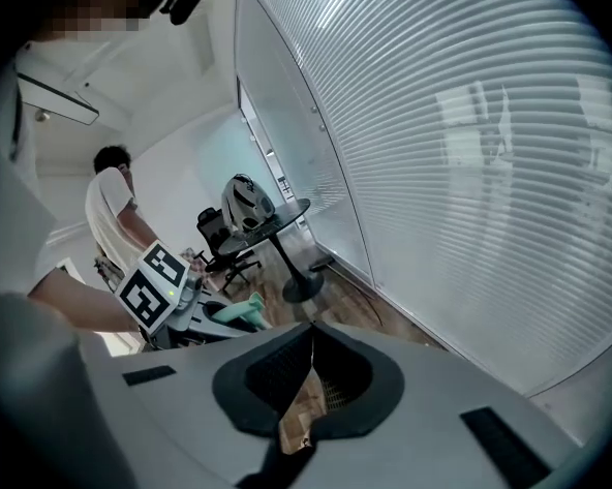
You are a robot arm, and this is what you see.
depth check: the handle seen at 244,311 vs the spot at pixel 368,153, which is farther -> That's the spot at pixel 368,153.
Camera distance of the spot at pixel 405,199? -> I'd say 0.496 m.
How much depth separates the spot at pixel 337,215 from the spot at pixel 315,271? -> My estimate is 0.535 m.
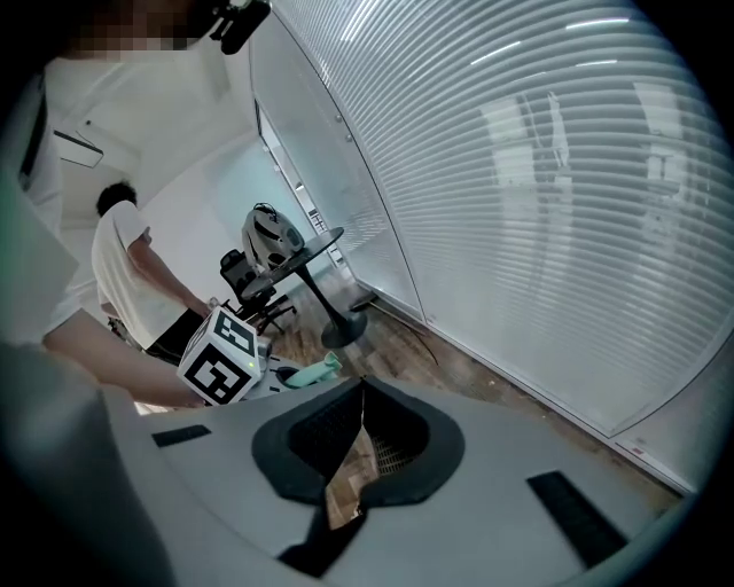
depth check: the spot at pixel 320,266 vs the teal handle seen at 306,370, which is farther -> That's the spot at pixel 320,266.
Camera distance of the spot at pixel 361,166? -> I'd say 0.661 m.
